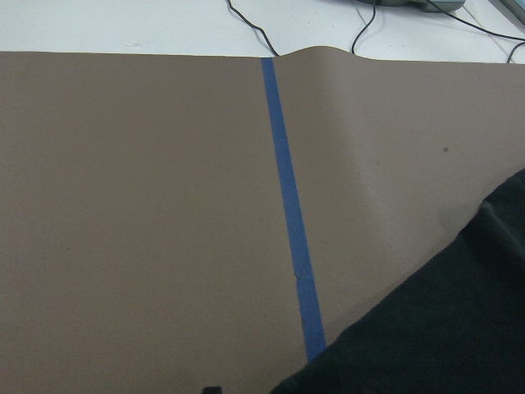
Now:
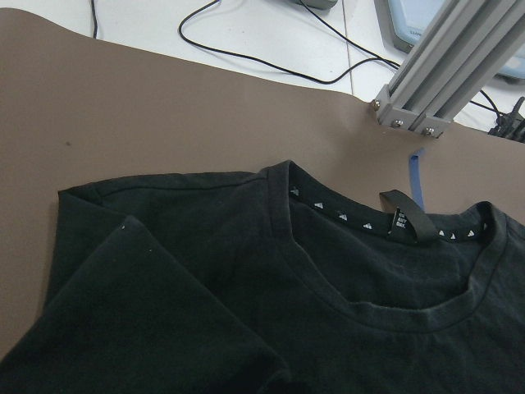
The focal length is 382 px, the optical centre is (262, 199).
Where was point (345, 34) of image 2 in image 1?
[483, 27]
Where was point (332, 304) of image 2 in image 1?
out of view
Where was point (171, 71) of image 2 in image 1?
[461, 73]
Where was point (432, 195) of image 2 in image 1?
out of view
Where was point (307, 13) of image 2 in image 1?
[442, 18]
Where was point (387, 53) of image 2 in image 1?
out of view
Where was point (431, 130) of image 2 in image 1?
out of view
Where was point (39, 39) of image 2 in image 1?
[347, 69]
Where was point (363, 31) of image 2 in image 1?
[495, 22]
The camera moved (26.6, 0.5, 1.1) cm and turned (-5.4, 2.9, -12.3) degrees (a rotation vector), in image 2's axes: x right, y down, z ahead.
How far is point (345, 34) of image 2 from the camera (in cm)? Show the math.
Same point in image 1: (483, 27)
Lens distortion: small
Corrected for the turn = (483, 27) rotated by (5.4, -2.9, 12.3) degrees = (502, 39)
Shift in x = 502 - 345 = 157 px
Pixels from centre = 502 - 262 = 240 px
Depth = (focal length * move right - pixels from centre * move ahead) / shift = (382 * 26.6 - 240 * 1.1) / 157 = (10161.2 - 264) / 157 = 9897.2 / 157 = 63.0 cm
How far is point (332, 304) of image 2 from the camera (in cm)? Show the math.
Same point in image 1: out of view, so can't triangulate
Depth by eye: about 24.9 cm
